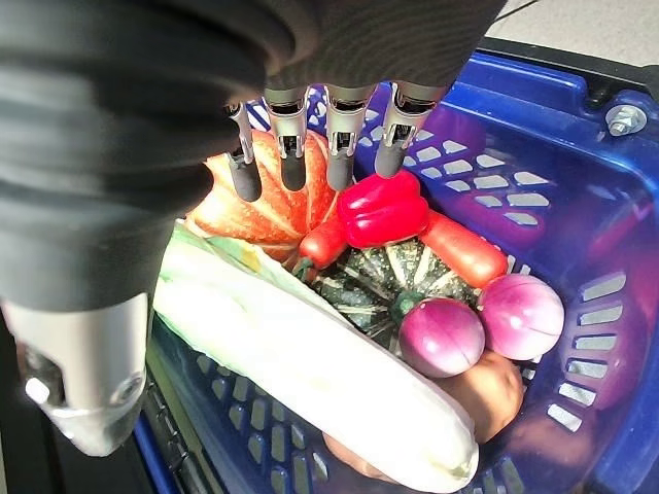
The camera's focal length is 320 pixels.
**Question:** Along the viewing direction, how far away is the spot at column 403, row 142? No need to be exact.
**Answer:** Looks like 6 in.

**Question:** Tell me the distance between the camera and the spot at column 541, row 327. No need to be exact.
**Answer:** Close to 10 in.

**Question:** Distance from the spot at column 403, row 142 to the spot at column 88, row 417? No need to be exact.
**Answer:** Straight line: 6 in.

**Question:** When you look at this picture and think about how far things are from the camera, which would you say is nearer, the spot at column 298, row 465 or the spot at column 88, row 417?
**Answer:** The spot at column 88, row 417 is closer.

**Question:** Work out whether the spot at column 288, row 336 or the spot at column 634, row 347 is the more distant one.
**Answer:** The spot at column 288, row 336.

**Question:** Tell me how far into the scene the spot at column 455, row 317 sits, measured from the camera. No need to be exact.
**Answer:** Depth: 10 in.

